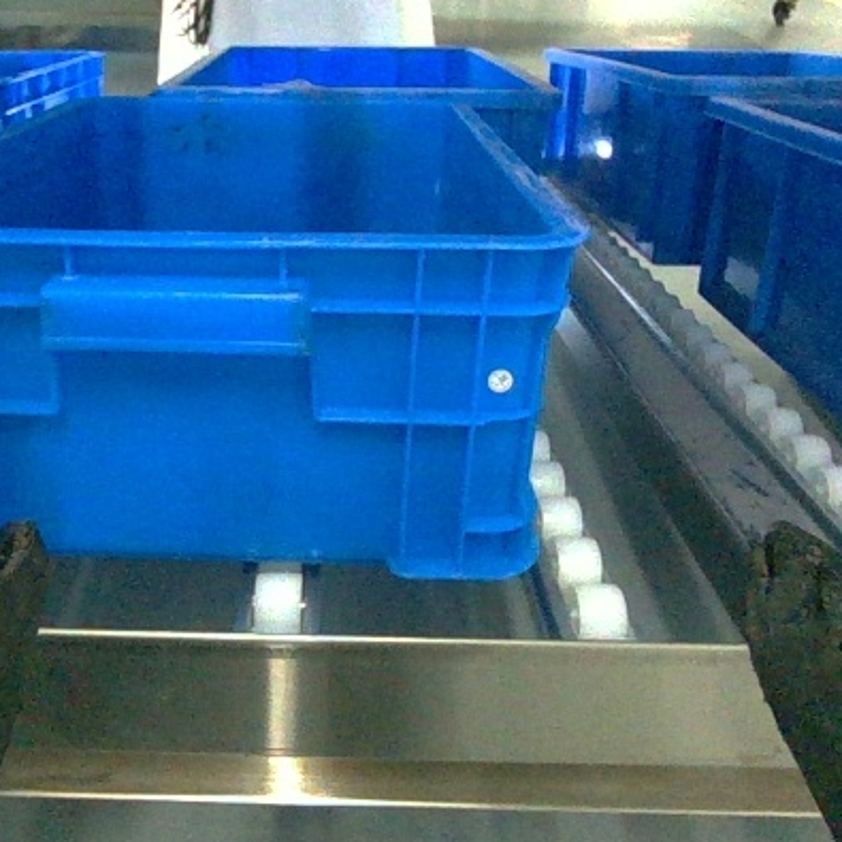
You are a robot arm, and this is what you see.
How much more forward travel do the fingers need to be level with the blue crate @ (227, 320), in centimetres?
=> 21.1 centimetres.
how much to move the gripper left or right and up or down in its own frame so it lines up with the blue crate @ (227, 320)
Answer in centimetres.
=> 4.2 centimetres left; 7.8 centimetres down.
